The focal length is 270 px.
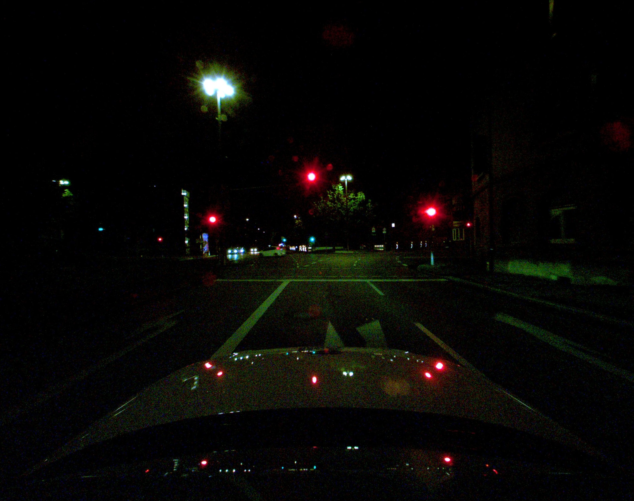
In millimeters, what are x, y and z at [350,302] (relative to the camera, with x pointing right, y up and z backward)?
(886, -1344, -7081)

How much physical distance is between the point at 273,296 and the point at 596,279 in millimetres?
9108

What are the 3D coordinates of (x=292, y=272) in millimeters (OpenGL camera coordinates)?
(-1364, -1208, -14939)

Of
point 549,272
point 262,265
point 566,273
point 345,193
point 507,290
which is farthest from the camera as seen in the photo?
point 345,193

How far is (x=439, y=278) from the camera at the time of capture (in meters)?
11.3

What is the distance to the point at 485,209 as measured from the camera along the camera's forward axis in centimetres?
1295

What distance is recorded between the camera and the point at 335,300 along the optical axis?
7.33 meters

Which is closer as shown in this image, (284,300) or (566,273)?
(284,300)

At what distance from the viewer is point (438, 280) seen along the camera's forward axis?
1075cm

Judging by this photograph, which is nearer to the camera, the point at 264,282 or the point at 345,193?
the point at 264,282

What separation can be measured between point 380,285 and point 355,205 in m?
42.1

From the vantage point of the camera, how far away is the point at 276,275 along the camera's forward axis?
1353 centimetres

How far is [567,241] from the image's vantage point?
28.4 ft

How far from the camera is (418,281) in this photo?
422 inches

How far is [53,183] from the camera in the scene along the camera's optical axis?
19.2m

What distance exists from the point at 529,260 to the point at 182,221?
259ft

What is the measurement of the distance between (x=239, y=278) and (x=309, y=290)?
5225mm

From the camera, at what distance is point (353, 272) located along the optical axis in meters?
14.7

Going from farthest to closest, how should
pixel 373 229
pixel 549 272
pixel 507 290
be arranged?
pixel 373 229 > pixel 549 272 > pixel 507 290

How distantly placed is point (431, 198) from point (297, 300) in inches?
496

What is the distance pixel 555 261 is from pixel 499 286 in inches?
89.6

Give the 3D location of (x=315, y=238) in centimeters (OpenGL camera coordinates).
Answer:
(-42, 307, -6678)
